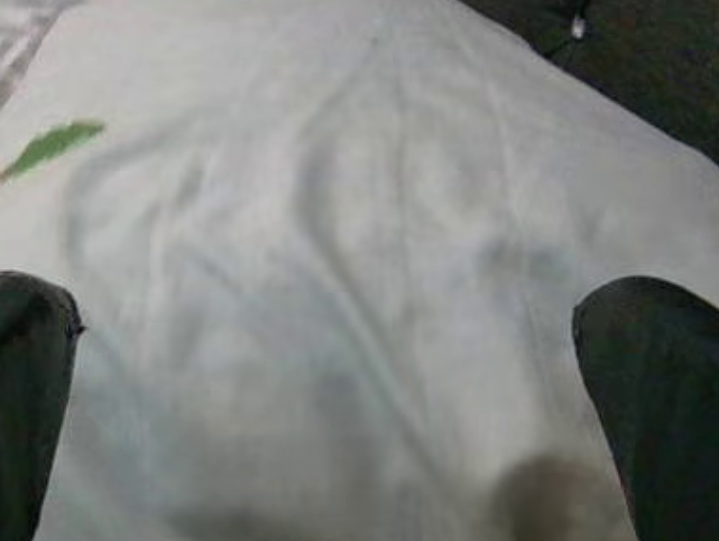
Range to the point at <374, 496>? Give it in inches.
roughly 8.1 in

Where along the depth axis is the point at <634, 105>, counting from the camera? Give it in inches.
roughly 16.0 in

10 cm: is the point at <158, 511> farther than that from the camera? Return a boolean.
true

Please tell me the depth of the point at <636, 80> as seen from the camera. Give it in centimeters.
roughly 40.8 cm

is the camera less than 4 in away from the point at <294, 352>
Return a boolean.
false

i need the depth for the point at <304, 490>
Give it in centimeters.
roughly 20.3 cm

